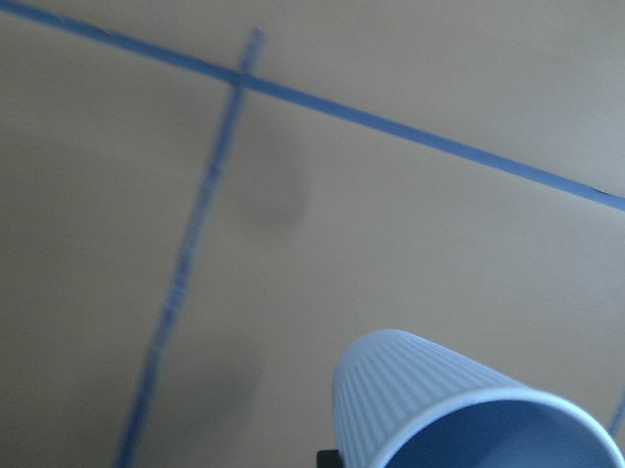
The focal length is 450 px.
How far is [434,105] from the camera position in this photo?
34.5cm

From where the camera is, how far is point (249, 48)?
32.7 cm

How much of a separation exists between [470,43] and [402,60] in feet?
0.175

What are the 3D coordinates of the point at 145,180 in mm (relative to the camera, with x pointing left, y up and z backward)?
(123, 41, -334)

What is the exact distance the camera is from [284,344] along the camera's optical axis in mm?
361

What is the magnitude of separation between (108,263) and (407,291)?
231mm

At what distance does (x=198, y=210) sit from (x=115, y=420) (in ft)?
0.591

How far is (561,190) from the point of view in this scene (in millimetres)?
365

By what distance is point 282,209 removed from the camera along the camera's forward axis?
346 mm

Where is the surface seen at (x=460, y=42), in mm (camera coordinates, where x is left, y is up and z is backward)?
(-111, 146, -340)

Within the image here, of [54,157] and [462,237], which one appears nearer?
[54,157]

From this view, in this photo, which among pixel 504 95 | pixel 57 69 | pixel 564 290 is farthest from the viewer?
pixel 564 290

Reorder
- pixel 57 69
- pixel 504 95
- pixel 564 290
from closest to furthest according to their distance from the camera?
pixel 57 69 < pixel 504 95 < pixel 564 290

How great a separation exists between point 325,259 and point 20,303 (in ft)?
0.759

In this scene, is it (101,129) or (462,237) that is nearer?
(101,129)

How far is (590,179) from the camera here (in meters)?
0.366

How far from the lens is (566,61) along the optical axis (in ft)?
1.148

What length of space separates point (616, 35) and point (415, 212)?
20.8 cm

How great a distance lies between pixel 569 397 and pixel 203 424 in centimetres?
31.1

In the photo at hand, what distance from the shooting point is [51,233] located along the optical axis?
0.333 metres

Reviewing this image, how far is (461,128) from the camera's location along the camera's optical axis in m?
0.350

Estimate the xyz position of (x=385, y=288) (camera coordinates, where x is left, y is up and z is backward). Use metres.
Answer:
(-0.058, -0.041, -0.362)

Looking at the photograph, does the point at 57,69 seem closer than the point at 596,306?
Yes
